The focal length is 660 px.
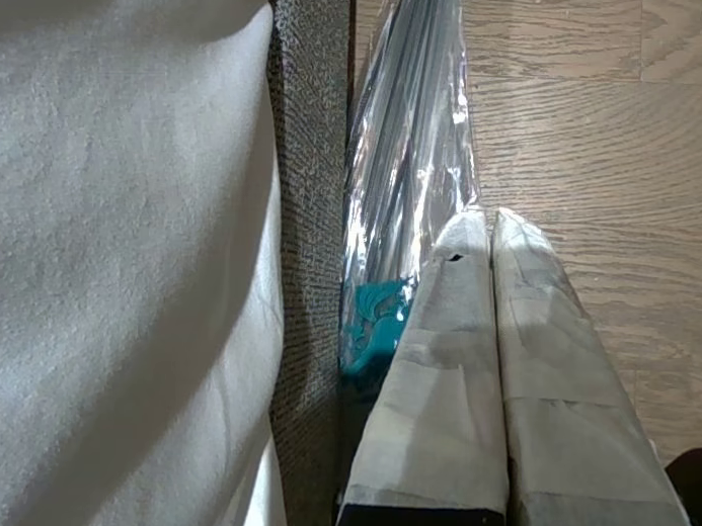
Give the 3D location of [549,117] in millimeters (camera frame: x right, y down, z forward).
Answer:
(180, -132, 577)

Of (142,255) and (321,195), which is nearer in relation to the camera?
(142,255)

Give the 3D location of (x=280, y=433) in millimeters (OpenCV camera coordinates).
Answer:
(-32, 79, 308)

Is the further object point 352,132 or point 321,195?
point 352,132

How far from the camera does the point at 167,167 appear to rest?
0.593 ft

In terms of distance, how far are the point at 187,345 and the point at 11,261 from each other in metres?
0.068

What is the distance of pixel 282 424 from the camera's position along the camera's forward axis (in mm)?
311

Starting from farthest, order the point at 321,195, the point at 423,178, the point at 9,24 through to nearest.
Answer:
the point at 423,178 > the point at 321,195 > the point at 9,24

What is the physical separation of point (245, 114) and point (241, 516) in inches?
5.75

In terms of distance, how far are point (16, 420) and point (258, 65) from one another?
0.157 metres

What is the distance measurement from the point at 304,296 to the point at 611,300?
339 mm

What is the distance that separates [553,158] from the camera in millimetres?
577

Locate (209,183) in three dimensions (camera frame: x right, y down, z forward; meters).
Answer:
(-0.041, -0.023, 0.197)

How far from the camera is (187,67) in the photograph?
0.204 meters

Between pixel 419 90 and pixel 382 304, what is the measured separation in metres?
0.195

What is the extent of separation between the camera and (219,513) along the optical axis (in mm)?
220

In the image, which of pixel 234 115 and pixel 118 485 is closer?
pixel 118 485

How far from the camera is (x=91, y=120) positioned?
156 mm

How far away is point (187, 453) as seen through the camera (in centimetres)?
19.7

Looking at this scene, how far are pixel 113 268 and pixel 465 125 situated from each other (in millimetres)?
462

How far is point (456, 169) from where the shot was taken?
561 millimetres

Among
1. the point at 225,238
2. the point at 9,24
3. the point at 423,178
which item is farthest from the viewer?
the point at 423,178

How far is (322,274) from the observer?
39.0 centimetres
